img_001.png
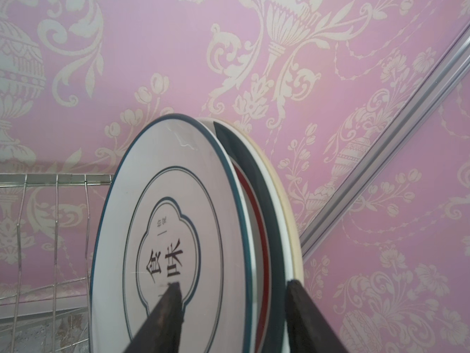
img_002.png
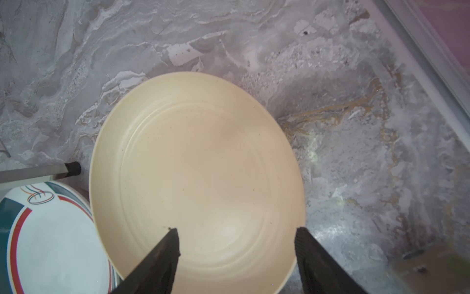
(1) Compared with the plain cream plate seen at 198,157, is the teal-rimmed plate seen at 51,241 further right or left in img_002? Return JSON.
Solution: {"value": "left"}
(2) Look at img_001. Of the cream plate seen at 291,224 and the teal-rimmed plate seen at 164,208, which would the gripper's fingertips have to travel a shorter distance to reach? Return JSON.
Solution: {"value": "cream plate"}
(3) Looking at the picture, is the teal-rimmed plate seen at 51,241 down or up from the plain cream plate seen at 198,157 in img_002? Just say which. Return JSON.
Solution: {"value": "down"}
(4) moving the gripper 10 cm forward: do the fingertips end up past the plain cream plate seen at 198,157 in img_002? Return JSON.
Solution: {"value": true}
